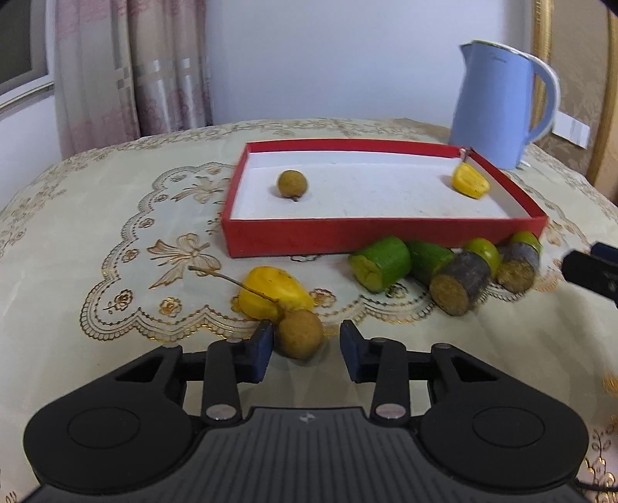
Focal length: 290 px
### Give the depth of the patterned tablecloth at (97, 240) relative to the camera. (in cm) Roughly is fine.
I'd estimate 24 cm.

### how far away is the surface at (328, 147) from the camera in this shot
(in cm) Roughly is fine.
About 36 cm.

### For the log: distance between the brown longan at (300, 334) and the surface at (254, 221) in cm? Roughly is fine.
They're about 9 cm apart.

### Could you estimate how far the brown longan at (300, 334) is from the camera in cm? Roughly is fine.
Approximately 15 cm.

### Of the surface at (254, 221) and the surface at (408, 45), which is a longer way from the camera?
The surface at (408, 45), it's more distant.

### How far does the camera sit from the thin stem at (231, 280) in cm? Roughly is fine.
Depth: 20 cm.

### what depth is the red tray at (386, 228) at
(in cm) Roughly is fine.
It's about 21 cm away.

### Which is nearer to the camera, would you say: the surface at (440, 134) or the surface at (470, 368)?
The surface at (470, 368) is closer to the camera.

